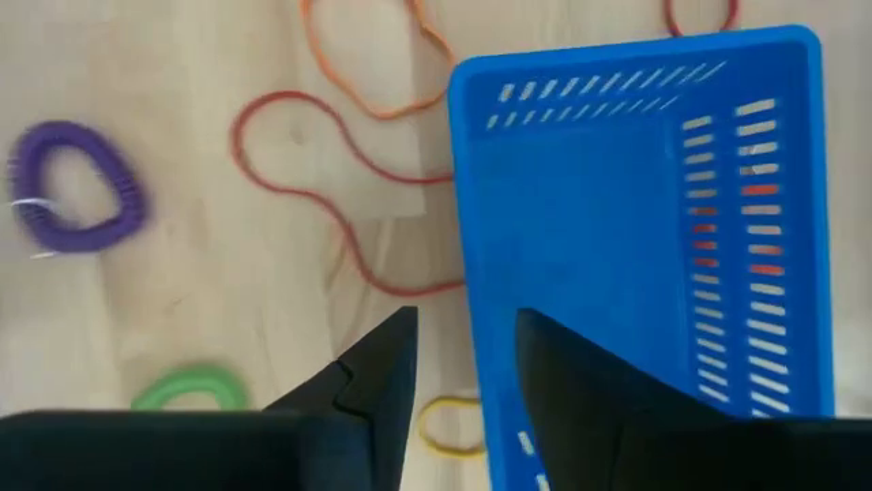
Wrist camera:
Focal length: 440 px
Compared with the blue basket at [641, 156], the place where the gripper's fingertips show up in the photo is lower.
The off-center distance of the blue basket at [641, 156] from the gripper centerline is 0.078 meters right.
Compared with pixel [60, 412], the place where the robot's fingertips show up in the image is higher.
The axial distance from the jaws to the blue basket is 0.092 meters.
